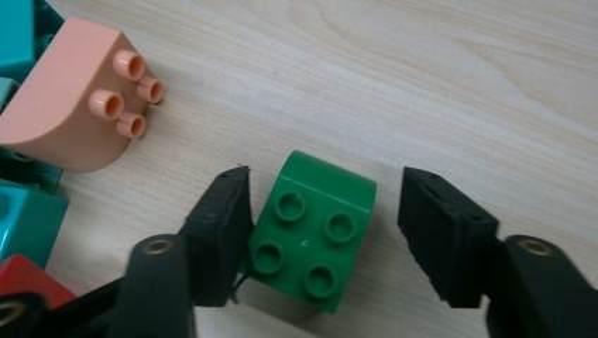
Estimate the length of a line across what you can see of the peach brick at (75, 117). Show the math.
Real size ~ 4.8 cm
Edge pixels: (46, 160), (129, 41)
Apparent size = sqrt((129 - 46)**2 + (160 - 41)**2) = 145 px
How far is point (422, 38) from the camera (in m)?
0.139
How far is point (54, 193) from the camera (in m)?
0.116
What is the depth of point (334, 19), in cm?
14.1
